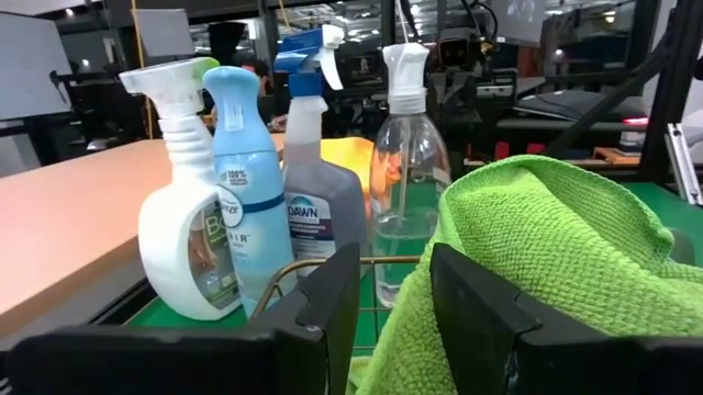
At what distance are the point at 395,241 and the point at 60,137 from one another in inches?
177.32

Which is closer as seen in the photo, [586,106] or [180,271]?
[180,271]

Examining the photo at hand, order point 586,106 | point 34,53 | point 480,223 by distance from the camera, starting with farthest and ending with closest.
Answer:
point 34,53
point 586,106
point 480,223

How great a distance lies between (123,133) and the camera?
2286mm

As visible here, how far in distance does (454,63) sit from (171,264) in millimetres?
473

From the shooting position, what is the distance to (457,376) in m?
0.09

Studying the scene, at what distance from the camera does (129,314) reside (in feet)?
1.34

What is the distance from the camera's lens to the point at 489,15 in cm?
55.9

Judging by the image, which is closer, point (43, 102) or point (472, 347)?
point (472, 347)

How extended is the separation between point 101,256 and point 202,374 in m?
0.57

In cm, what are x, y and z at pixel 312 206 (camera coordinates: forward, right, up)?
(36.5, -4.3, -0.6)

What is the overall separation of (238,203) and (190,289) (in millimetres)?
106

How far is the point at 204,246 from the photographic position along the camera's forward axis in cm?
34.6

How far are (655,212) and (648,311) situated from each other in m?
0.58

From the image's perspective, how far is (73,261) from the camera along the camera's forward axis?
1.562ft

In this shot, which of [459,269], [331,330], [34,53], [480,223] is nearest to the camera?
[331,330]

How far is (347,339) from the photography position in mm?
83

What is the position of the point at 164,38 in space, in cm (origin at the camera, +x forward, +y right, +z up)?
(327.6, -176.9, 150.9)

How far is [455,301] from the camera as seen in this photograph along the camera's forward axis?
0.08 m

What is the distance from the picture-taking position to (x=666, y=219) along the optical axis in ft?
1.67

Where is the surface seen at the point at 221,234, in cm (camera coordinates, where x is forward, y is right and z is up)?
(35.8, -13.4, -3.4)

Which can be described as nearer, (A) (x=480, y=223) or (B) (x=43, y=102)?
(A) (x=480, y=223)

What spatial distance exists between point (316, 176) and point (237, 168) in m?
0.09
